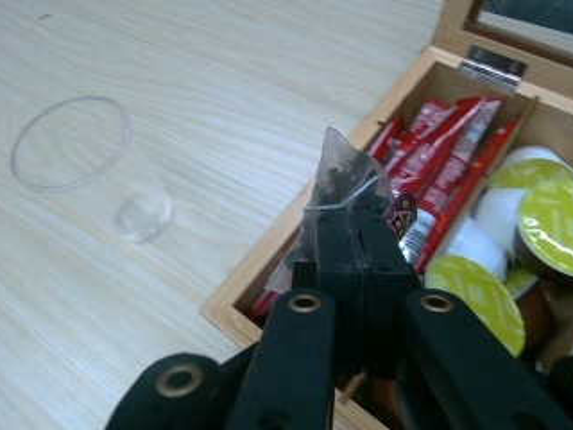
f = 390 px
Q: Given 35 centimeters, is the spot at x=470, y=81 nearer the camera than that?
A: Yep
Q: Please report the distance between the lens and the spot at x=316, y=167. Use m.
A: About 0.316 meters
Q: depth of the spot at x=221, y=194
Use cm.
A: About 31.6 centimeters
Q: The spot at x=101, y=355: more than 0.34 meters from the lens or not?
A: Nope
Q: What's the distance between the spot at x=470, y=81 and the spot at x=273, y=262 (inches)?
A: About 7.0 inches
